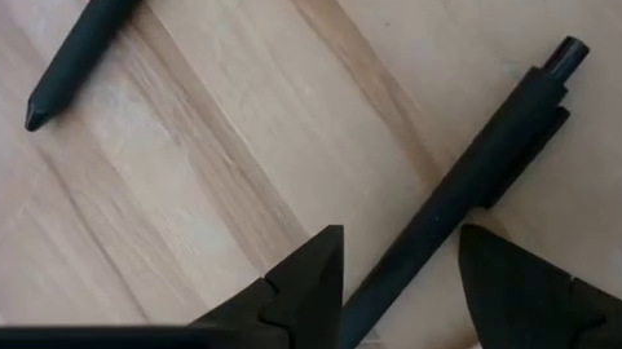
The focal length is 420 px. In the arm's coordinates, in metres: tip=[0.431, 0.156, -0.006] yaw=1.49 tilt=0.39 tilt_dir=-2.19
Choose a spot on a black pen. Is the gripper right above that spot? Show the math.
Black pen: pixel (67, 71)
Where the gripper would land: (401, 240)
Error right in the picture: about -0.103 m
Error up in the picture: about 0.045 m
Picture right, in the arm's axes = (cos(yaw), sin(yaw)) = (cos(1.49), sin(1.49)) = (0.081, 0.997)
Picture up, in the arm's axes = (-sin(yaw), cos(yaw)) = (-0.997, 0.081)
Move = error right * picture right + error up * picture up = -0.103 * (0.081, 0.997) + 0.045 * (-0.997, 0.081) = (-0.053, -0.099) m
New position = tip + move = (0.431, 0.156) + (-0.053, -0.099) = (0.378, 0.057) m
Length of the move = sqrt((-0.053)^2 + (-0.099)^2) = 0.112 m
Lined up (within 0.02 m)? 0.112 >= 0.02, so no
